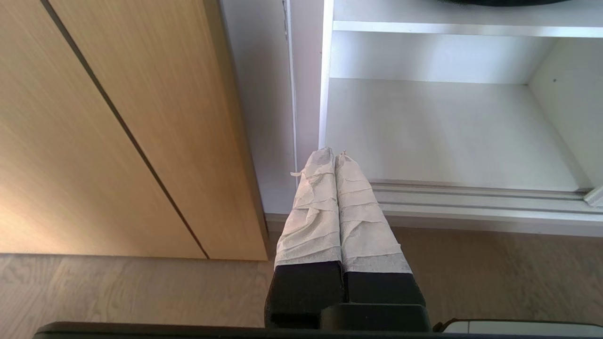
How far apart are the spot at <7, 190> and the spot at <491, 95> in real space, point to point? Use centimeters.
roughly 130.4 cm
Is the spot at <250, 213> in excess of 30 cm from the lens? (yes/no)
yes
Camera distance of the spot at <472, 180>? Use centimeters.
roughly 86.8 cm
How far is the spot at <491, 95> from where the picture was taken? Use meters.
roughly 1.040 m
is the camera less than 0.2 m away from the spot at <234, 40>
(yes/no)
no
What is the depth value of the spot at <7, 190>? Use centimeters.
roughly 52.6 cm
